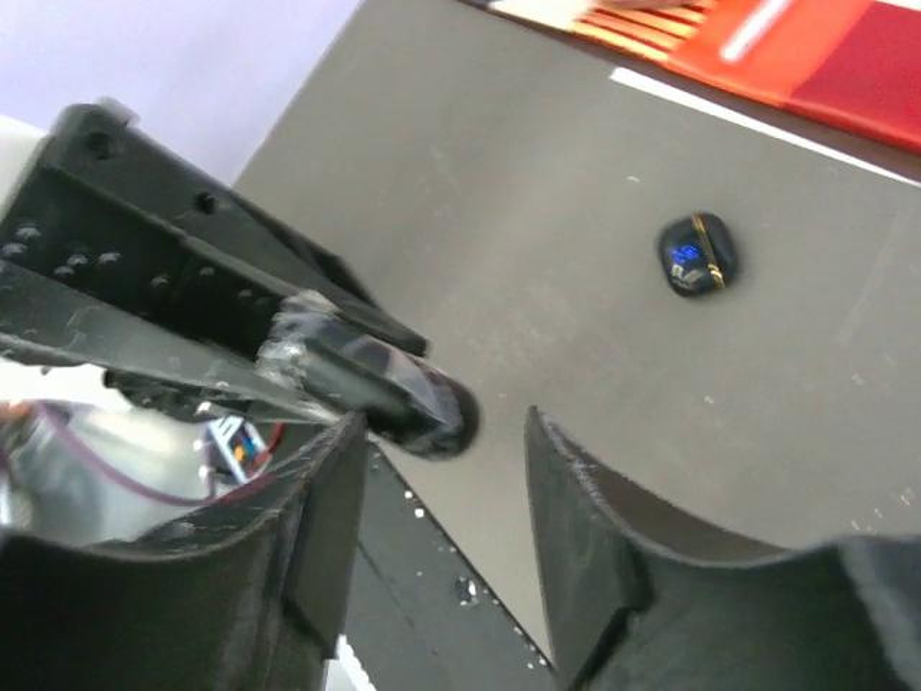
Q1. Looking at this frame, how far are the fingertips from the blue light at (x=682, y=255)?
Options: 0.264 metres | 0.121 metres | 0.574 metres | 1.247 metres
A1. 0.264 metres

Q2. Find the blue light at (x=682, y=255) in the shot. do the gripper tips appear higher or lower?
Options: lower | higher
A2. lower

